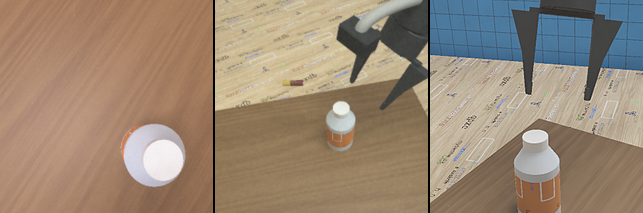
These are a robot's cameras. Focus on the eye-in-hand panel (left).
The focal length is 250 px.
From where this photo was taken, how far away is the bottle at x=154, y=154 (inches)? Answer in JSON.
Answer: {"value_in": 7.0}
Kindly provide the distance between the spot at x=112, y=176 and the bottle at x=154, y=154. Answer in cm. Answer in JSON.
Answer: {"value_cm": 12.3}
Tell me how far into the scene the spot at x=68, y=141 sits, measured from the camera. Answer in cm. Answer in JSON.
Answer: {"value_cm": 29.4}
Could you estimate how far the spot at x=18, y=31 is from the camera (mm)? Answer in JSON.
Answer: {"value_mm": 307}
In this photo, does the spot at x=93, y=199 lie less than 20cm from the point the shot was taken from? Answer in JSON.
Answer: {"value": false}
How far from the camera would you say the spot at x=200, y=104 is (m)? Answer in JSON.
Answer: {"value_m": 0.294}
